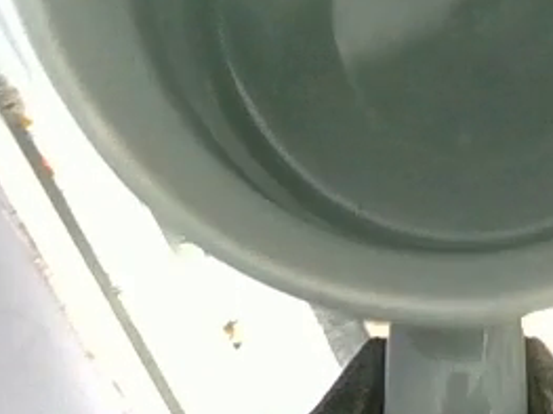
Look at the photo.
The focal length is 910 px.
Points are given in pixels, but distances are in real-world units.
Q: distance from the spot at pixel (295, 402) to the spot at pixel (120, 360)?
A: 2.6 inches
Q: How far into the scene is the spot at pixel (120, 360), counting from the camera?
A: 11.3 inches
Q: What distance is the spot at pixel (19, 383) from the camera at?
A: 10.1 inches
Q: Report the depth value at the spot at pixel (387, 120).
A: 5.0 inches
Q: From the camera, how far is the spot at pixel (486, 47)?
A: 4.9 inches
